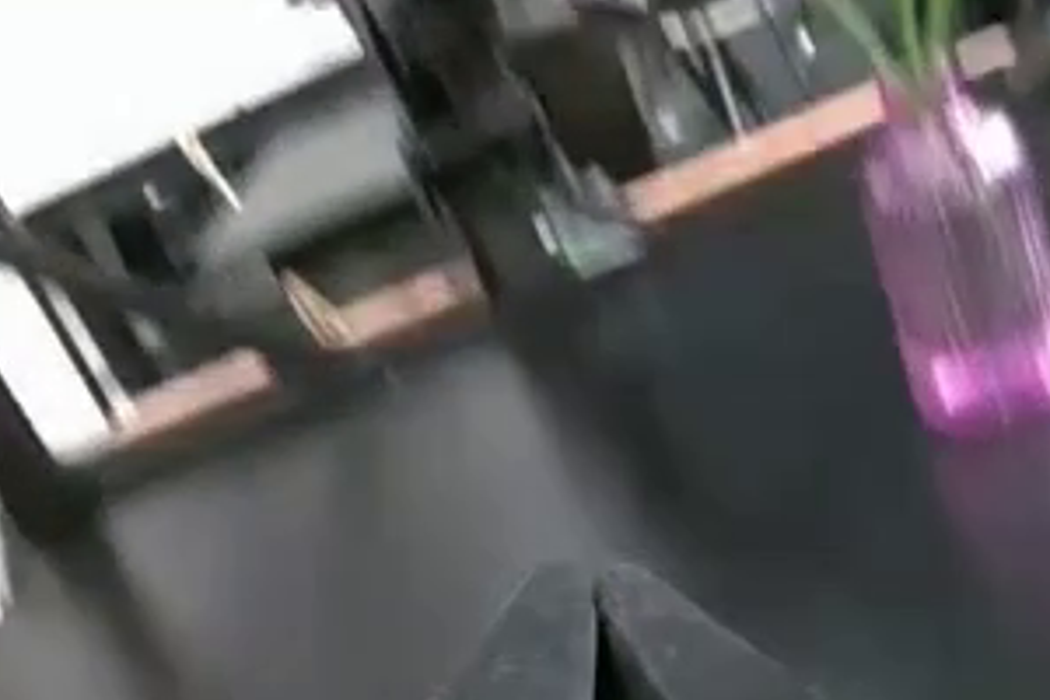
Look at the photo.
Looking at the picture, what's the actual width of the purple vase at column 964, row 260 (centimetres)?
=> 5.9cm.
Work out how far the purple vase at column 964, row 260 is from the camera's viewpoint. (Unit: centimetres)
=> 40.2cm.
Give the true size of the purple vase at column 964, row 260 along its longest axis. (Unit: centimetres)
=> 12.1cm.
